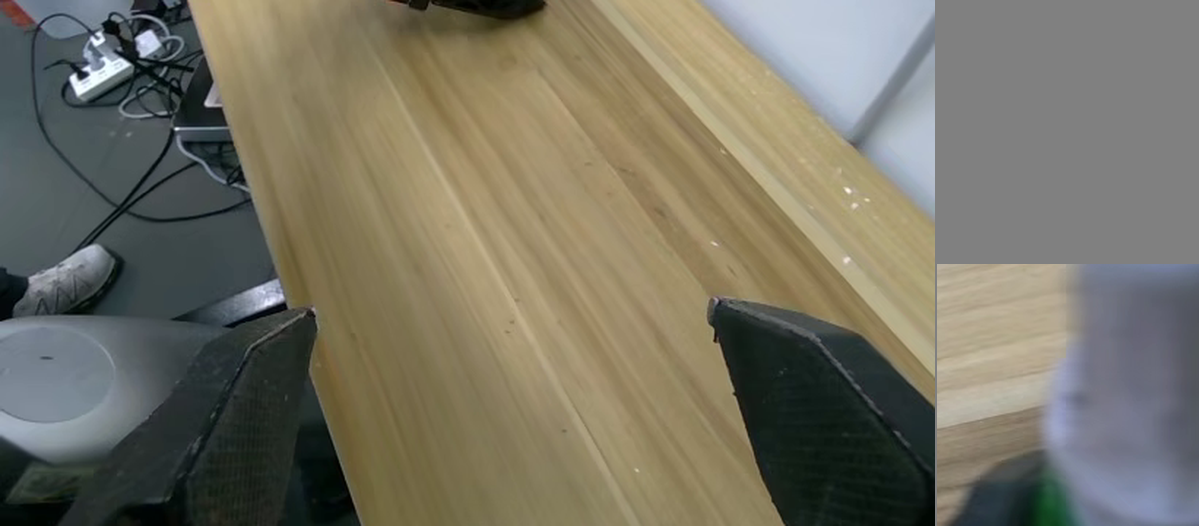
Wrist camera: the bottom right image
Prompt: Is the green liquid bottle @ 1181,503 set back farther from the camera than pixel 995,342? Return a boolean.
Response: False

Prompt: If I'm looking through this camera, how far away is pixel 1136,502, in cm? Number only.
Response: 6.2

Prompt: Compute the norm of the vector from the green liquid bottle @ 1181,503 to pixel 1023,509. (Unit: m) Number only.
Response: 0.023

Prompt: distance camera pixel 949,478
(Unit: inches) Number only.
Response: 4.7

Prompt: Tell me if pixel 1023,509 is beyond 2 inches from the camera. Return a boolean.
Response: True

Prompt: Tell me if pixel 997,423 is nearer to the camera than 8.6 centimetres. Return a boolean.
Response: False

